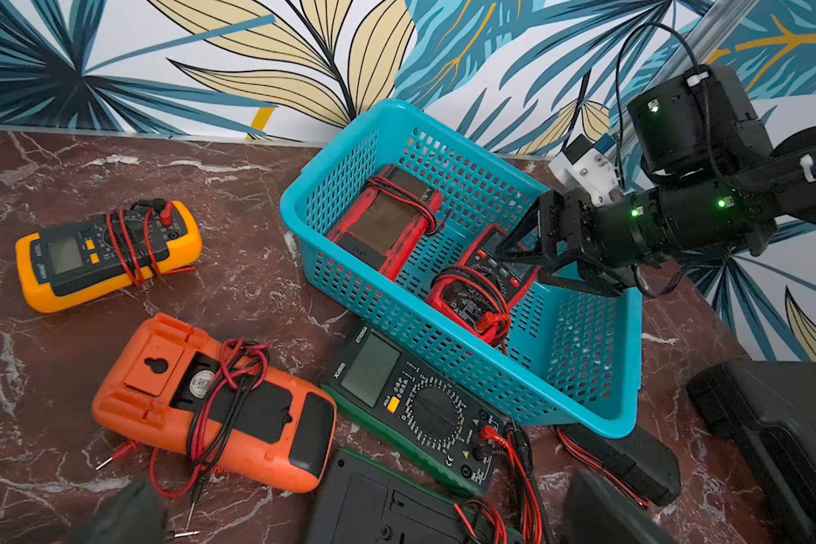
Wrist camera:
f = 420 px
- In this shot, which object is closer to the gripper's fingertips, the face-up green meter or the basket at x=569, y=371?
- The face-up green meter.
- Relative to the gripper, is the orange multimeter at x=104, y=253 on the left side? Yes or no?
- Yes.
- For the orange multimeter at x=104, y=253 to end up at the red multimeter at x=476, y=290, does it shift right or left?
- Right.
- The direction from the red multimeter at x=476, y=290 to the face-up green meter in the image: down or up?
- Down.
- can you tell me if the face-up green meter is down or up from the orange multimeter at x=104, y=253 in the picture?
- Down.
